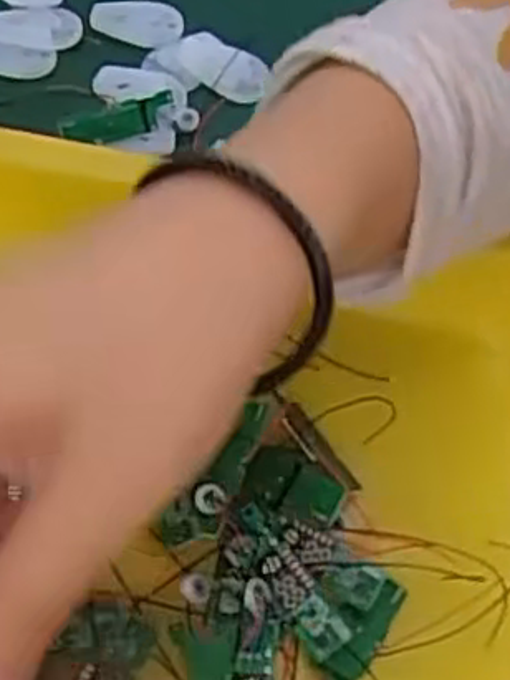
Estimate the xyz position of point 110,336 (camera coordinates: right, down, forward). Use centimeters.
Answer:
(-2.6, -0.1, 19.2)

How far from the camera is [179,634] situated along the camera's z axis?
10.95 inches

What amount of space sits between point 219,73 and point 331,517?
0.183m

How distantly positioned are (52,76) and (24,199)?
7.5 cm

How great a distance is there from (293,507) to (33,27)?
0.705 ft

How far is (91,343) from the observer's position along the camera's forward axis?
0.190m

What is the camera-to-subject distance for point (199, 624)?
284mm

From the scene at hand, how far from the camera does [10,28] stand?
1.301 ft

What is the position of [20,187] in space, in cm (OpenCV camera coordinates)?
(-7.5, -4.9, 33.6)

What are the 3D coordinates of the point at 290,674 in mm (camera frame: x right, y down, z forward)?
(9, 86, 278)

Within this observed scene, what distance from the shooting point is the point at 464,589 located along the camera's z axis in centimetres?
28.3

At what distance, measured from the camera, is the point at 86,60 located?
1.308ft

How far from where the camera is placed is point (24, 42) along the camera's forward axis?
39.5 centimetres

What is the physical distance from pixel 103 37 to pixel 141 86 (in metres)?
0.033

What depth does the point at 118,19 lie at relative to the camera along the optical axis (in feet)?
1.355

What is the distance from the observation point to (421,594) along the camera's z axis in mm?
285

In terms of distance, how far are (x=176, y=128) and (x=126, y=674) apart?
0.646ft

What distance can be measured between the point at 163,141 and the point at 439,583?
0.183m
